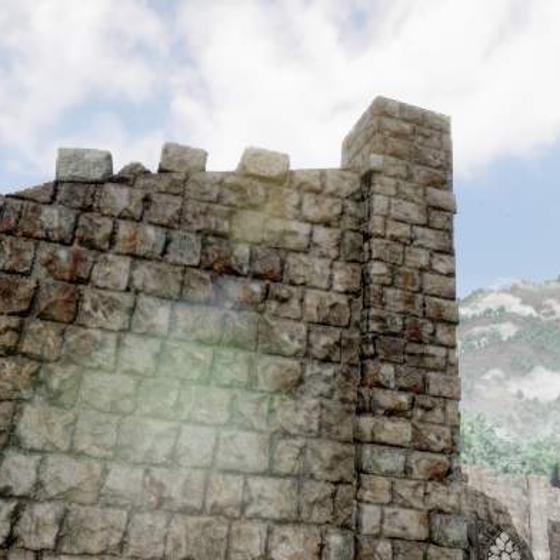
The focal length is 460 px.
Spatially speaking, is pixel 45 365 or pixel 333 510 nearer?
pixel 45 365

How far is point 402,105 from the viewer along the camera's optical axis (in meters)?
7.17

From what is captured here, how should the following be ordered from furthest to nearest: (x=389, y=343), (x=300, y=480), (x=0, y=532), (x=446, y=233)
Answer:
(x=446, y=233)
(x=389, y=343)
(x=300, y=480)
(x=0, y=532)

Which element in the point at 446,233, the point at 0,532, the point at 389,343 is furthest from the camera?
the point at 446,233

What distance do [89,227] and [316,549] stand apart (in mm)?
4719

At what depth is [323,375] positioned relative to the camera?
19.8 feet

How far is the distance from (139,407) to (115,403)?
283mm

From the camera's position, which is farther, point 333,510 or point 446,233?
point 446,233

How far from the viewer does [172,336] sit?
5571 millimetres

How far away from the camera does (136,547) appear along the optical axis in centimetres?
492

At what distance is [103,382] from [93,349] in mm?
402

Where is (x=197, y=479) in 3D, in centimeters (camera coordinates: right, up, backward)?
(-96, -228, -528)

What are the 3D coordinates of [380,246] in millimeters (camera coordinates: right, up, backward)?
(1364, 474, -6433)

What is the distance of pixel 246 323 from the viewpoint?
589 centimetres

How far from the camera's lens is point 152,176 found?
5.98 meters

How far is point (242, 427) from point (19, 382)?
2624 mm

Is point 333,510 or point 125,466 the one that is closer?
point 125,466

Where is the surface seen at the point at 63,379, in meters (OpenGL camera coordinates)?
(-2.49, -1.14, -5.08)

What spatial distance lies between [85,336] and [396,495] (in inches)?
163

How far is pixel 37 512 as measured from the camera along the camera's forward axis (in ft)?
15.4

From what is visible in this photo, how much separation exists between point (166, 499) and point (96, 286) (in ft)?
8.49

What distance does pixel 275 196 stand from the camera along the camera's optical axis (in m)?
6.45

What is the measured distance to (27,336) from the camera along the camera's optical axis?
5063 mm
